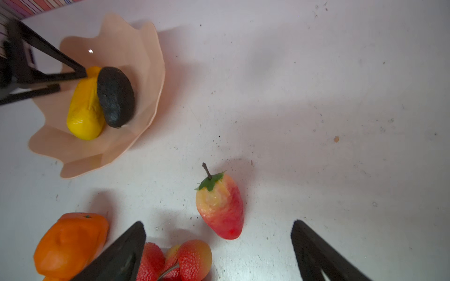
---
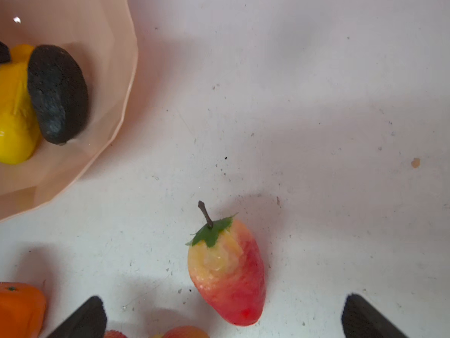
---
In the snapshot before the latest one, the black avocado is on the left.
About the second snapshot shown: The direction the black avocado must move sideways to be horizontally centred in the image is right.
